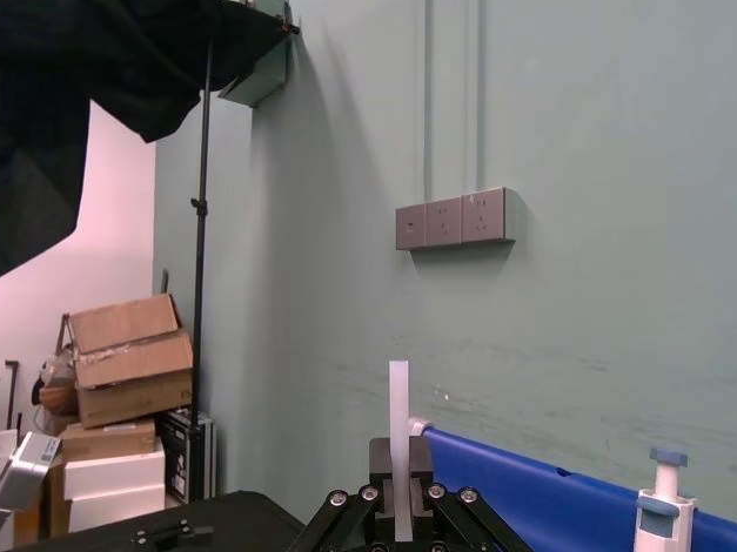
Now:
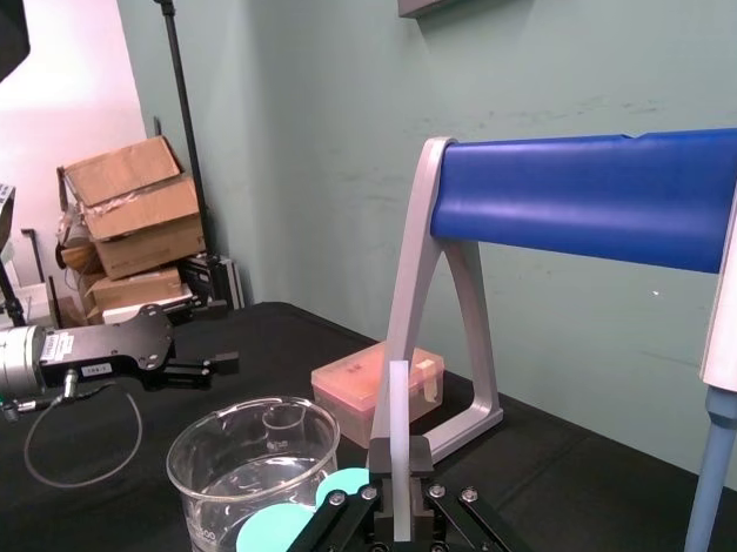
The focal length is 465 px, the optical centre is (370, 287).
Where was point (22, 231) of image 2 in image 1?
[6, 363]
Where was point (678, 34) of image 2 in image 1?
[618, 315]
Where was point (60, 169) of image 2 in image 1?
[65, 315]
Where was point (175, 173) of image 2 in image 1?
[174, 328]
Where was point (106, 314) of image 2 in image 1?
[69, 466]
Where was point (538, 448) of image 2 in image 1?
out of view
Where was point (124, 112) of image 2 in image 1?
[136, 261]
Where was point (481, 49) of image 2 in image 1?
[462, 287]
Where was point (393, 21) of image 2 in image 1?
[390, 250]
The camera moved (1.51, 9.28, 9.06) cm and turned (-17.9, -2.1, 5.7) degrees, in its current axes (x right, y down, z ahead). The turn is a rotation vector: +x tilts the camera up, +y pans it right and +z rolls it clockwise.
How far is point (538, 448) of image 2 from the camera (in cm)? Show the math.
In image 1: out of view, so can't triangulate
Estimated depth ≈ 41.7 cm
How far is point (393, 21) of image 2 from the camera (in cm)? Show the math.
In image 1: (390, 250)
Lens distortion: small
With the camera's turn undone = (390, 250) rotated by (17.9, 2.1, -5.7) degrees = (398, 92)
Disparity in y = 92 - 21 = 71 px
Pixels from centre = 92 - 287 = -195 px
Depth = (focal length · move down - pixels from centre · move ahead) / disparity = (465 · 9.28 - (-195) · 9.06) / 71 = (4315.2 - (-1766.7)) / 71 = 6081.9 / 71 = 85.7 cm
